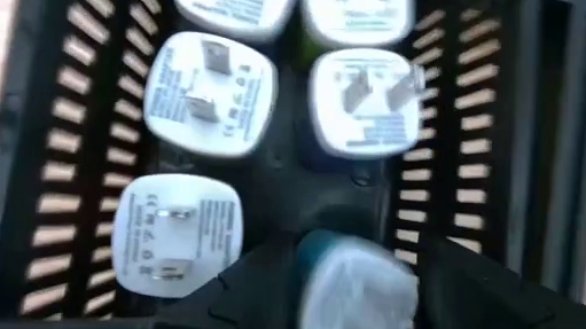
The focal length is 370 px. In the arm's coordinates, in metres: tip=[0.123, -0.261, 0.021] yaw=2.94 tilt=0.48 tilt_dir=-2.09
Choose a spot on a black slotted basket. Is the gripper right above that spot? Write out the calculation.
Black slotted basket: pixel (44, 146)
Going straight down, the gripper lands at: (355, 245)
Error right in the image ~ -0.073 m
Error up in the image ~ 0.023 m
Image right, in the arm's axes = (cos(yaw), sin(yaw)) = (cos(2.94), sin(2.94)) = (-0.980, 0.200)
Image up, in the arm's axes = (-sin(yaw), cos(yaw)) = (-0.200, -0.980)
Move = error right * image right + error up * image up = -0.073 * (-0.980, 0.200) + 0.023 * (-0.200, -0.980) = (0.067, -0.037) m
Goal = tip + move = (0.123, -0.261) + (0.067, -0.037) = (0.190, -0.298) m
Distance to move = sqrt(0.067**2 + (-0.037)**2) = 0.077 m
Lined up (within 0.02 m)? 0.077 >= 0.02, so no
